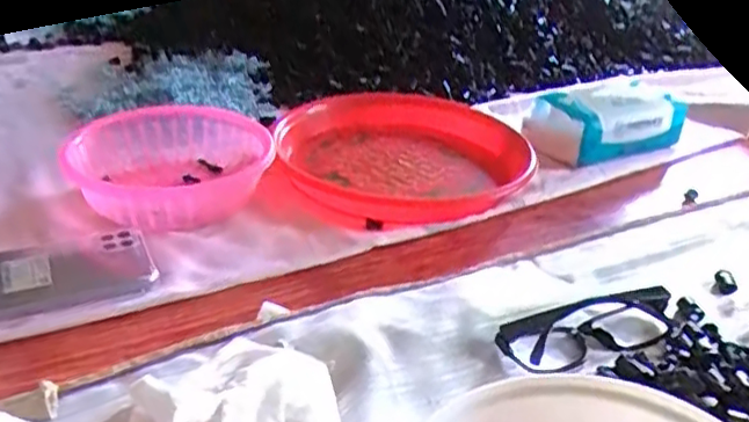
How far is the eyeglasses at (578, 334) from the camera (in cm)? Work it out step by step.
Edge pixels: (498, 348), (671, 295)
True span ≈ 11.8 cm
Apparent span = √((671 − 498)² + (348 − 295)²) = 181 px
Focal length ≈ 700 px
Distance from the camera = focal length × true span ÷ apparent span = 700 × 11.8 ÷ 181 = 45.6 cm
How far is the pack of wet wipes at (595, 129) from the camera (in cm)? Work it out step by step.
Edge pixels: (521, 132), (688, 109)
True span ≈ 17.6 cm
Apparent span = √((688 − 521)² + (132 − 109)²) = 169 px
Distance from the camera = focal length × true span ÷ apparent span = 700 × 17.6 ÷ 169 = 72.9 cm
